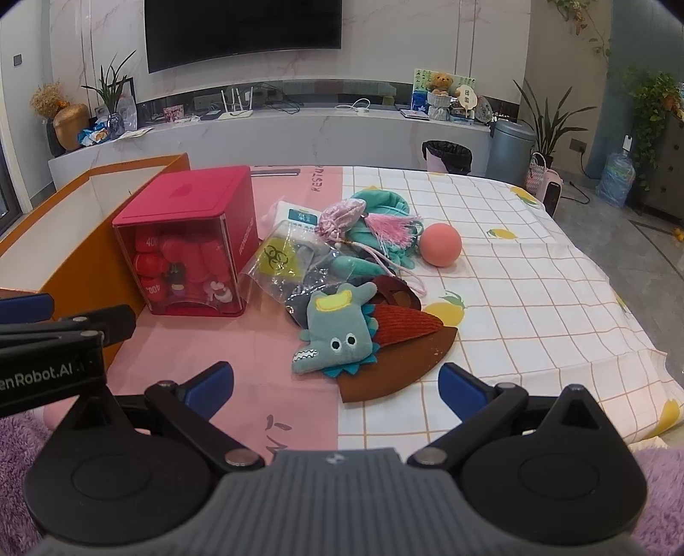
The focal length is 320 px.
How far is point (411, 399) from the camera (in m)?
0.253
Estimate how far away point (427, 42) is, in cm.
142.9
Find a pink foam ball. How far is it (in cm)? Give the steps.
Location: (440, 242)
Edge pixels: (422, 233), (458, 256)
Size in the image = sqrt((458 - 422)^2 + (256 - 233)^2) = 43 px
Physical size ≈ 5.2 cm
Distance = focal length * physical size / size in the image = 320 * 5.2 / 43 = 38.7 cm
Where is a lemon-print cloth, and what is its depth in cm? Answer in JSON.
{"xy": [542, 321], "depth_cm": 31.5}
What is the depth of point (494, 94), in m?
1.597
